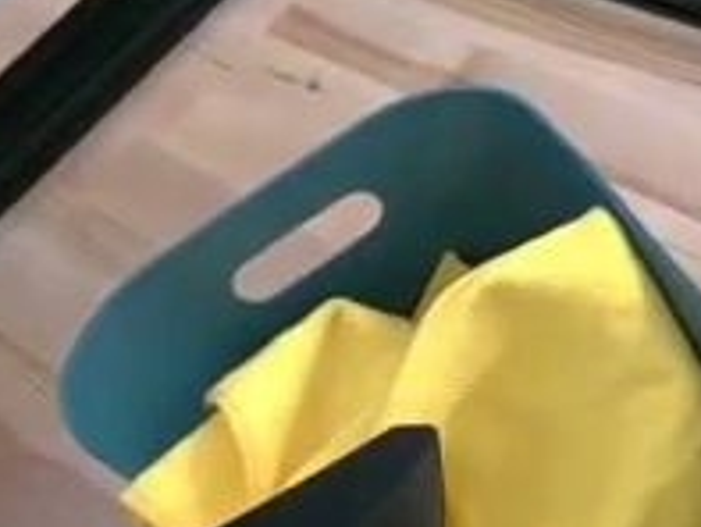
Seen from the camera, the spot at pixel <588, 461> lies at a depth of 34 centimeters.
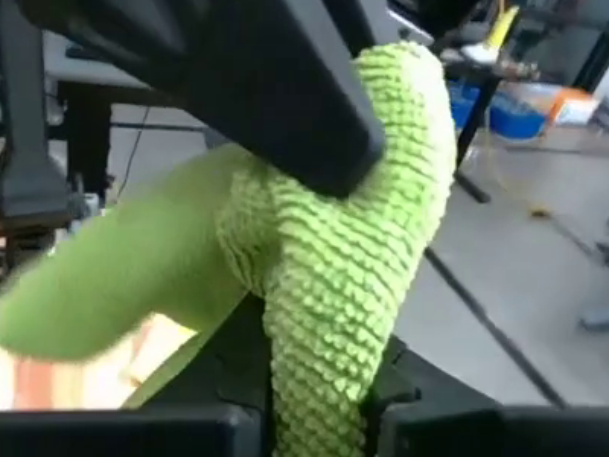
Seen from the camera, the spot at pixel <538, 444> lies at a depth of 4 centimeters.
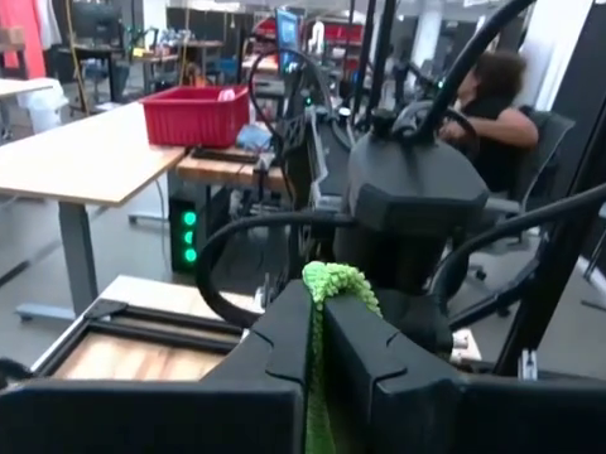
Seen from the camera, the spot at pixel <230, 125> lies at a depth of 204 centimeters.
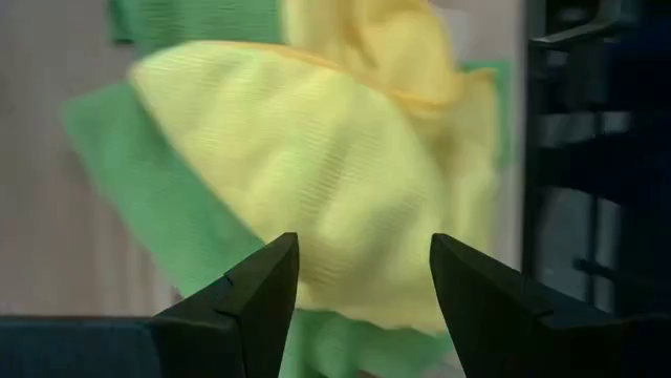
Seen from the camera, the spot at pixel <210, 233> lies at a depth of 15 centimeters.
